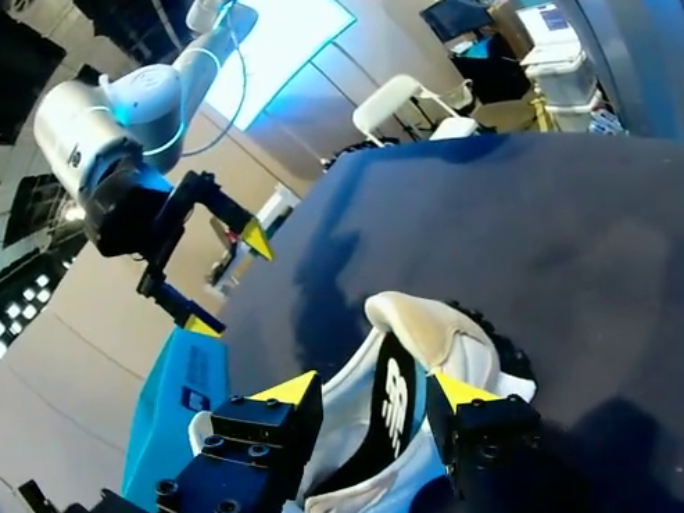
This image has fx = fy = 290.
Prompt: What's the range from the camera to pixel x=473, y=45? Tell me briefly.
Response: In camera coordinates, pixel x=473, y=45 has a depth of 1.681 meters.

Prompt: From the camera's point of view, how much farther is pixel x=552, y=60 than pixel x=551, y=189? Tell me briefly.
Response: Pixel x=552, y=60 is farther from the camera than pixel x=551, y=189 by 0.652 meters.

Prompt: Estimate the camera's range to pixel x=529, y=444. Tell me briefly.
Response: Along the camera's viewing axis, pixel x=529, y=444 is 0.054 meters out.

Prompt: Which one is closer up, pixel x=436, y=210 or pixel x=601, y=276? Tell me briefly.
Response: Of the two, pixel x=436, y=210 and pixel x=601, y=276, the one nearest the camera is pixel x=601, y=276.

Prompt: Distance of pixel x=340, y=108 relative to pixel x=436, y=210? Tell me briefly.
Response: Between pixel x=436, y=210 and pixel x=340, y=108, the distance is 1.914 meters.

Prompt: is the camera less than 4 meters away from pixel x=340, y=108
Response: Yes.

